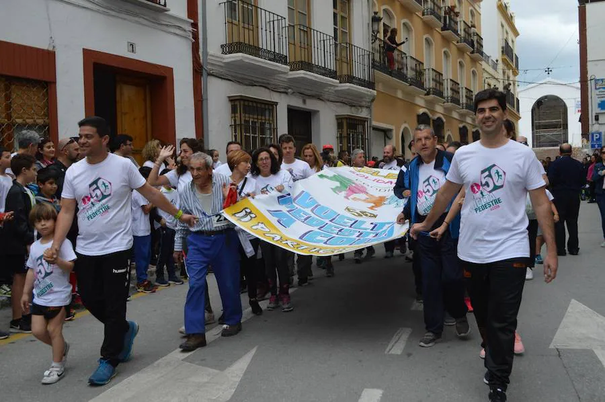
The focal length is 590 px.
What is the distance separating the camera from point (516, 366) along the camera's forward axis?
15.4ft

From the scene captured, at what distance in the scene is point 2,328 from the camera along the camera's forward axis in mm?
6387

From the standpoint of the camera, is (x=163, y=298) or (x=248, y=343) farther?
(x=163, y=298)

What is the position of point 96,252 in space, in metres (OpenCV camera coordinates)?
(-1.62, 0.40, 4.63)

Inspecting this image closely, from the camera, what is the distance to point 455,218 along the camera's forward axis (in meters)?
5.43

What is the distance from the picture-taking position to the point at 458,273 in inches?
206

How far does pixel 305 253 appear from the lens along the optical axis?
5469 mm

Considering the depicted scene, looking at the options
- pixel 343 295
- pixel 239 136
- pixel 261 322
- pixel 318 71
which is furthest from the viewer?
pixel 318 71

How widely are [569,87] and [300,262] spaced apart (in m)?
65.4

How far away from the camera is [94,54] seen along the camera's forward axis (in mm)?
10922

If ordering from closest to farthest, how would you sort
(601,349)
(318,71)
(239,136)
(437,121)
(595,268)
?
(601,349) < (595,268) < (239,136) < (318,71) < (437,121)

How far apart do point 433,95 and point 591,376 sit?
2348 centimetres

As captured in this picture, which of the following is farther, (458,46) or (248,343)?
(458,46)

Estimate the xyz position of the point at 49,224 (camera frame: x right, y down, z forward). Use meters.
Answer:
(-2.05, 0.19, 4.77)

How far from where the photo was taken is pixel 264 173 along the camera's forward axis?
707 centimetres

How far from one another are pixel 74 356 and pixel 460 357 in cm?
337

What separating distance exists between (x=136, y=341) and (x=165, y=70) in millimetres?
8143

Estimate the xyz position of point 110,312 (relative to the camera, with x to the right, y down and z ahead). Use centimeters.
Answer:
(-152, 88, 468)

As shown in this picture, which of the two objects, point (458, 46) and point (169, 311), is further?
point (458, 46)

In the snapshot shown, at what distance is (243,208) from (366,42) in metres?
16.4

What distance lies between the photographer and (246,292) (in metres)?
7.96

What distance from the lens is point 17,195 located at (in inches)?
237

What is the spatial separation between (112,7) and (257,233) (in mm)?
7534
